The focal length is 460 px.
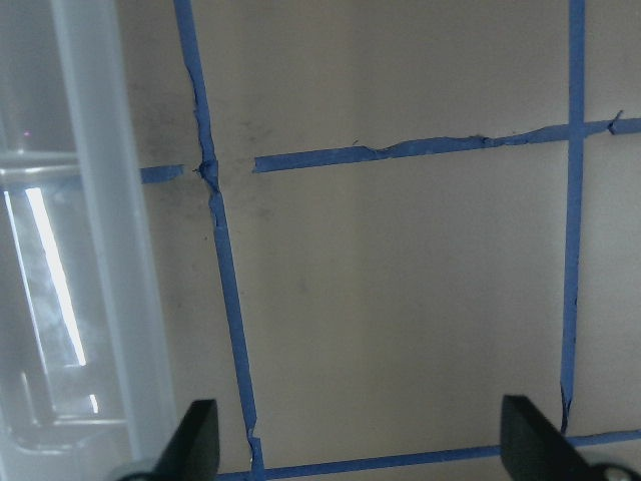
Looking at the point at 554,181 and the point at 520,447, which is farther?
the point at 554,181

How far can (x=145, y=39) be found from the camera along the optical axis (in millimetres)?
281

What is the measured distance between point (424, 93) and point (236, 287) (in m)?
0.179

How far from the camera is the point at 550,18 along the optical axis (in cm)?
28.2

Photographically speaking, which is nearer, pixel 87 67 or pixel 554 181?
pixel 87 67

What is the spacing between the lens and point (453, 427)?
0.356 m

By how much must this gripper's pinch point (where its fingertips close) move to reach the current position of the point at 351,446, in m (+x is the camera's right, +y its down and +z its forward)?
(0.008, 0.102, 0.199)

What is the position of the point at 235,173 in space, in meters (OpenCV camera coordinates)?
(-0.059, -0.042, 0.303)

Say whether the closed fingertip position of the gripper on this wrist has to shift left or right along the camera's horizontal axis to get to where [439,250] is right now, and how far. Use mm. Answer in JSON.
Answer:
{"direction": "right", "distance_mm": 67}

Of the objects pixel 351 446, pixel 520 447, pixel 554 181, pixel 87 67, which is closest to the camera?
pixel 520 447

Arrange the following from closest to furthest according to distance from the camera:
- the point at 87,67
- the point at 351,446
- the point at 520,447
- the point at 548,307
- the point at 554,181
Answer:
1. the point at 520,447
2. the point at 87,67
3. the point at 554,181
4. the point at 548,307
5. the point at 351,446

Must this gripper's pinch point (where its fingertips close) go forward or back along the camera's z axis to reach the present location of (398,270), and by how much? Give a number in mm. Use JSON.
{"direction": "forward", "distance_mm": 163}

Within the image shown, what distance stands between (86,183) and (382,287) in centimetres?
20.9

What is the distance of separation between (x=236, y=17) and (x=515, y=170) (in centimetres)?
20.2

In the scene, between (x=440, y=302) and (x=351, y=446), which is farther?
(x=351, y=446)

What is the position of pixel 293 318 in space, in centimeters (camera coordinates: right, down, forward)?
(-2.3, 5.8, 33.0)

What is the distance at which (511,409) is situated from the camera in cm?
13.8

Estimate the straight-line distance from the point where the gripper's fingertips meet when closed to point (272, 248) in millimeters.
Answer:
172

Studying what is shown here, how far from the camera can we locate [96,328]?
1.077 feet

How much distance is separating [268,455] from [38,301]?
0.203 meters

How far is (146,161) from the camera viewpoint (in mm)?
299

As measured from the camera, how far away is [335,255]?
1.045 feet

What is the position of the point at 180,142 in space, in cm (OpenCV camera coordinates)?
(-9.3, -6.1, 29.7)

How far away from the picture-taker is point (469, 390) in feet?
1.142

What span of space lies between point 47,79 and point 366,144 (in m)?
0.202

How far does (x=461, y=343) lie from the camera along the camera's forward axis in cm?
33.8

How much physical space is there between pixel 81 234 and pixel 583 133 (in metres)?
0.338
